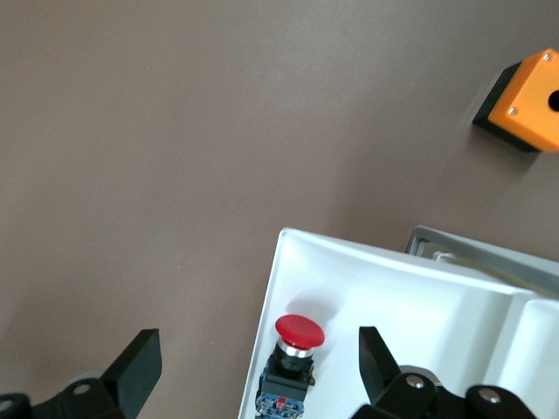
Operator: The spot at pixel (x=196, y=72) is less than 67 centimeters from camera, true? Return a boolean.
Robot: true
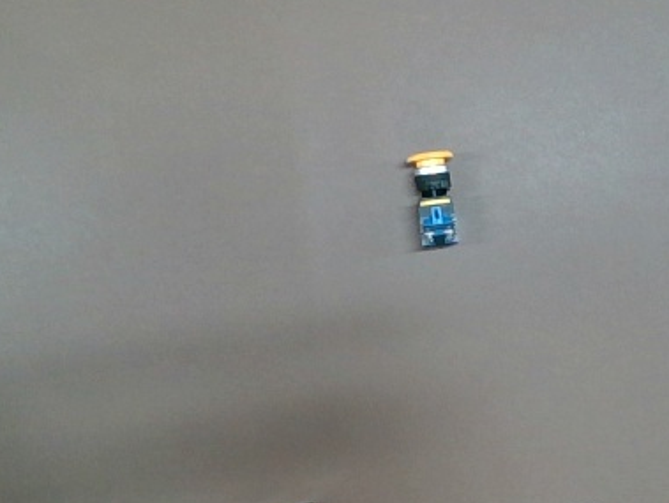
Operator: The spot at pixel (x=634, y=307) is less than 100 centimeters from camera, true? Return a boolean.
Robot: true
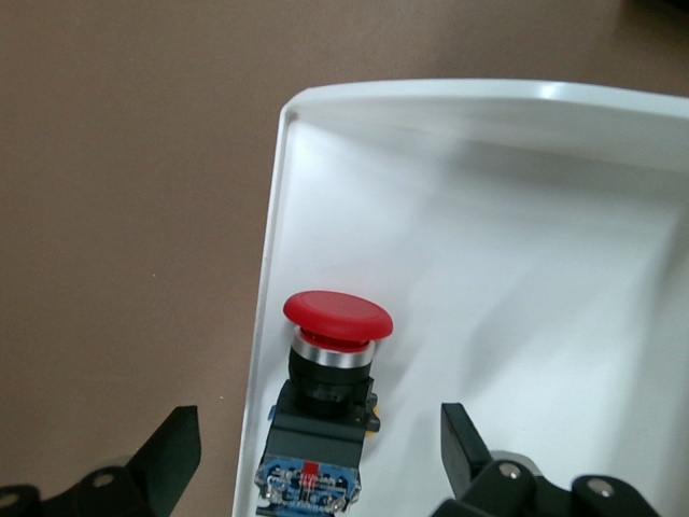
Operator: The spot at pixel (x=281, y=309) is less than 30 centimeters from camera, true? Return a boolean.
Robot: true
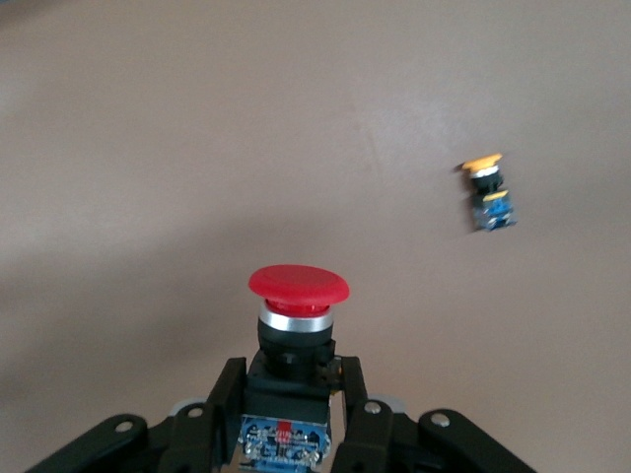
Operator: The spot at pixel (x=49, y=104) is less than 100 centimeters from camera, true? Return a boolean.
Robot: true
